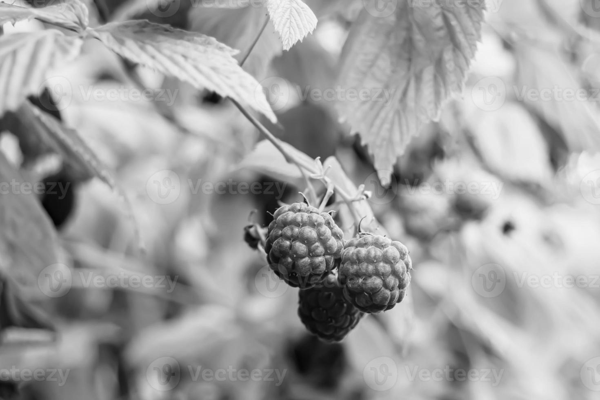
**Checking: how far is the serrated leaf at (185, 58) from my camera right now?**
Approx. 8 in.

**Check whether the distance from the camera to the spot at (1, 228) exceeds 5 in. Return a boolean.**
True

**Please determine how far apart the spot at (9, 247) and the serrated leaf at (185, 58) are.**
Approx. 4 in.

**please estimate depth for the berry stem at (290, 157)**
Approx. 9 in.

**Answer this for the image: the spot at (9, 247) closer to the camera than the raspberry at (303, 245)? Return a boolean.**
False

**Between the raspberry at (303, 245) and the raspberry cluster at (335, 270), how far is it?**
Approx. 1 in.

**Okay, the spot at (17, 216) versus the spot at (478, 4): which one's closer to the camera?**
The spot at (478, 4).

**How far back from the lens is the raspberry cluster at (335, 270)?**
Approx. 9 in.

